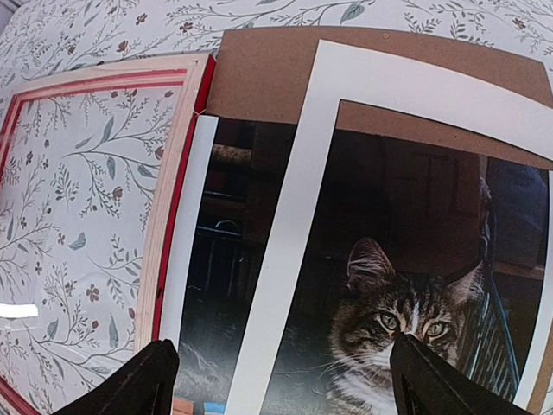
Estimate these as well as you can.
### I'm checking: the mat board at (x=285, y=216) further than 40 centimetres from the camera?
no

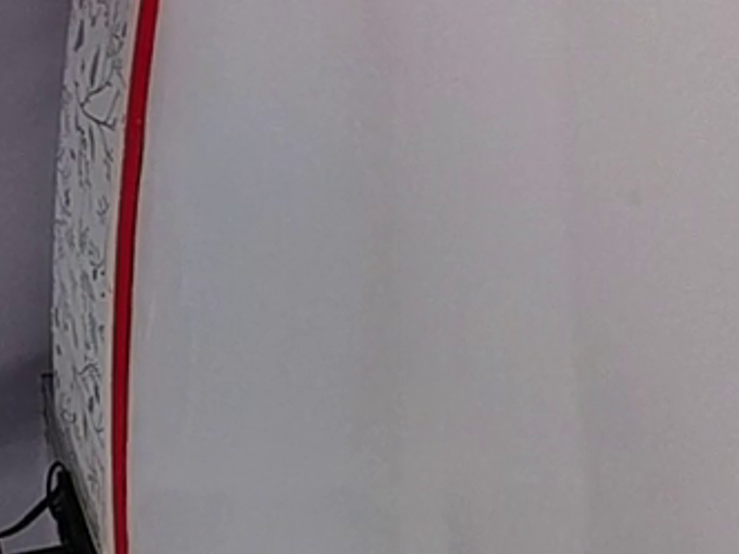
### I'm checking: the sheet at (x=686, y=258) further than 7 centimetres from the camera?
yes

